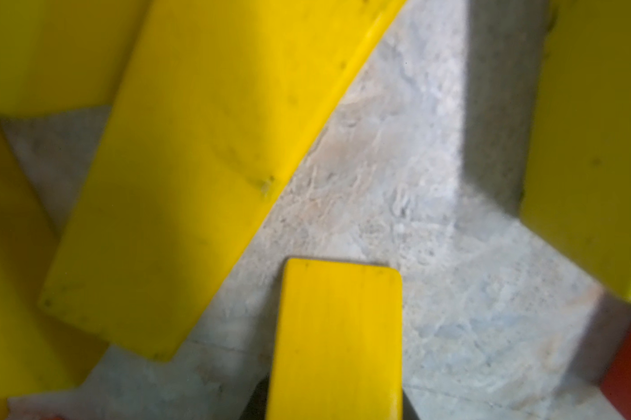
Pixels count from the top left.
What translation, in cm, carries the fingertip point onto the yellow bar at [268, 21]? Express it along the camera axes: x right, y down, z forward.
(-0.9, -7.8, -5.0)

